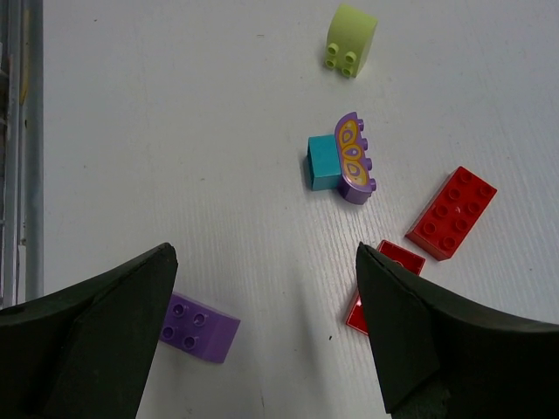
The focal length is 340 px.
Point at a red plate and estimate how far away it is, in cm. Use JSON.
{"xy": [403, 256], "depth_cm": 23.5}
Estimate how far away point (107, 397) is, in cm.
9.2
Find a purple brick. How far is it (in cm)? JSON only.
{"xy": [197, 326], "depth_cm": 23.0}
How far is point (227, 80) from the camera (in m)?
0.300
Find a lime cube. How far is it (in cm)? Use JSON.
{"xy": [351, 36], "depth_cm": 25.9}
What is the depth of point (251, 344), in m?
0.246
